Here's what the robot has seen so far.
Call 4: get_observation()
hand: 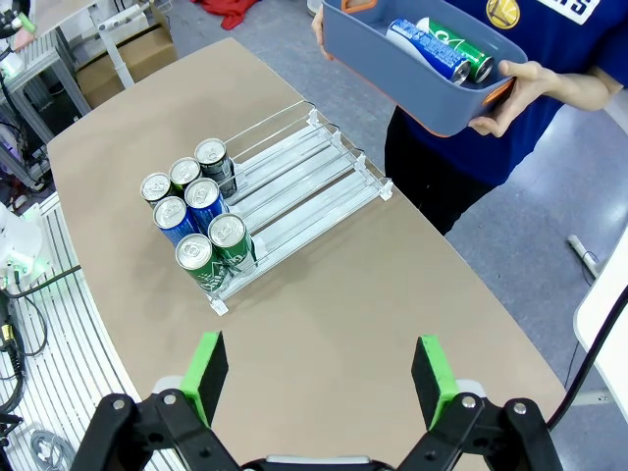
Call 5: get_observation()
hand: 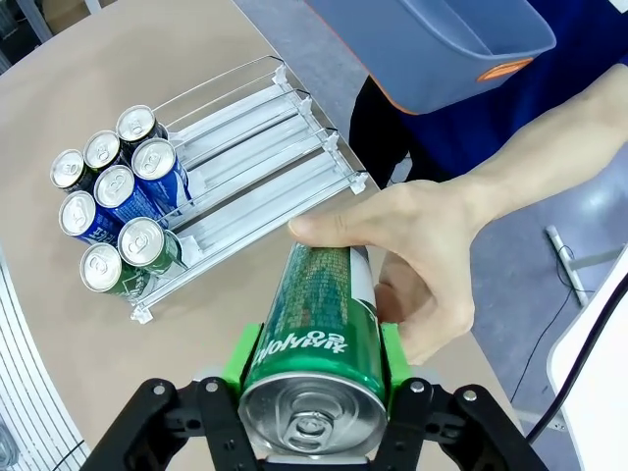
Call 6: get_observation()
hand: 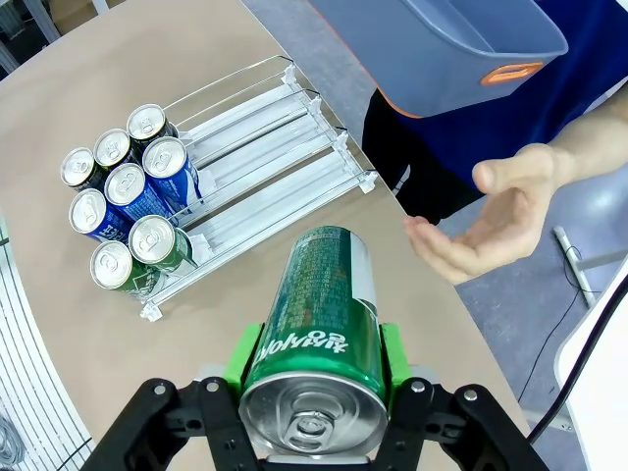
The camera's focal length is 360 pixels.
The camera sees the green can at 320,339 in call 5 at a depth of 10.7 centimetres.
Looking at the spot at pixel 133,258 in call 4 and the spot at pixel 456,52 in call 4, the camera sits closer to the spot at pixel 456,52 in call 4.
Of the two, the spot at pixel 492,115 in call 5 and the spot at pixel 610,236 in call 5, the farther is the spot at pixel 610,236 in call 5.
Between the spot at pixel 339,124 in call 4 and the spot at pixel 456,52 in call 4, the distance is 152.4 centimetres.
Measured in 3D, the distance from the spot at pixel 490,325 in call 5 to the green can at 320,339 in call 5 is 159.0 centimetres.
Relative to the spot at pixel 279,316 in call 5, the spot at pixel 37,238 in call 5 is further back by 32.0 centimetres.
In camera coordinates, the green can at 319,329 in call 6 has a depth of 11.1 centimetres.
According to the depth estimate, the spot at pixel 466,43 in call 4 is 39.2 centimetres from the camera.
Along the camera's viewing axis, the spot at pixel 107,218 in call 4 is 63.3 centimetres out.
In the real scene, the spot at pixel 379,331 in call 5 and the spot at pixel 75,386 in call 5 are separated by 50.1 centimetres, point to point.
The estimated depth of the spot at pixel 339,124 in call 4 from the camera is 184.1 centimetres.
